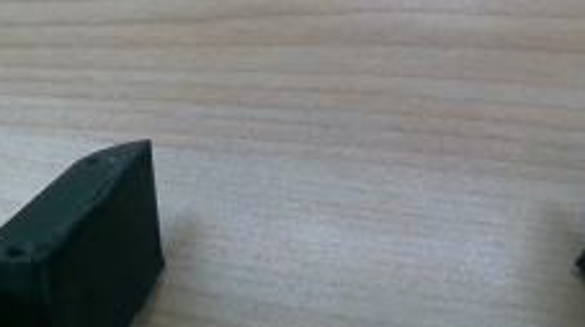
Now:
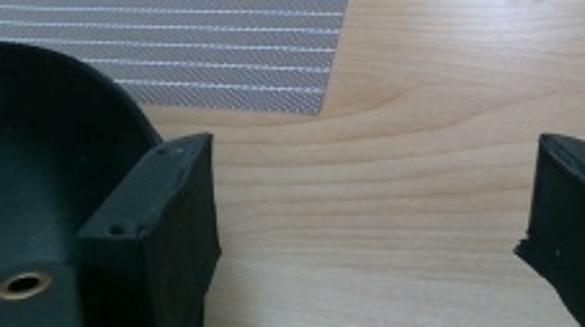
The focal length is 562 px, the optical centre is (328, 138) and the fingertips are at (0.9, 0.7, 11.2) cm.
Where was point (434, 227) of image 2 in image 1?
[146, 67]
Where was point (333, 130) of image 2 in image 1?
out of view
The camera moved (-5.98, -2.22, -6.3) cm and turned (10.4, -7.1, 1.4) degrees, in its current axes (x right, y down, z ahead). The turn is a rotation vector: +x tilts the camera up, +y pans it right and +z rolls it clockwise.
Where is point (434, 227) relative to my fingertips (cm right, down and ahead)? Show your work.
Same point in image 1: (146, 67)
Lens distortion: small
With the camera's turn undone = (146, 67) rotated by (-10.4, 7.1, -1.4) degrees = (221, 174)
Shift in x = 221 - 434 = -213 px
Pixels from centre = 221 - 328 = -107 px
Depth = (focal length * move right - pixels from centre * move ahead) / shift = (562 * (-5.98) - (-107) * (-6.3)) / (-213) = (-3360.76 - 674.1) / (-213) = -4034.86 / (-213) = 18.9 cm
Right of the camera = (x - centre x) * depth / focal length = (434 - 328) * 18.9 / 562 = 3.6 cm
Down from the camera = (y - centre y) * depth / focal length = (227 - 138) * 18.9 / 562 = 3.0 cm
Offset = (right, down, depth) - fingertips = (3.6, 3.0, 18.9) - (0.9, 0.7, 11.2) = (2.7, 2.3, 7.7) cm
Is that point where the fingertips would close? no
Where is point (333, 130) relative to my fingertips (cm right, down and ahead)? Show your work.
Same point in image 1: out of view, so can't triangulate
Estimated depth ≈ 22.3 cm
Right of the camera = (x - centre x) * depth / focal length = (333 - 328) * 22.3 / 562 = 0.2 cm
Down from the camera = (y - centre y) * depth / focal length = (130 - 138) * 22.3 / 562 = -0.3 cm
Offset = (right, down, depth) - fingertips = (0.2, -0.3, 22.3) - (0.9, 0.7, 11.2) = (-0.7, -1.0, 11.1) cm
Is that point where the fingertips would close? no
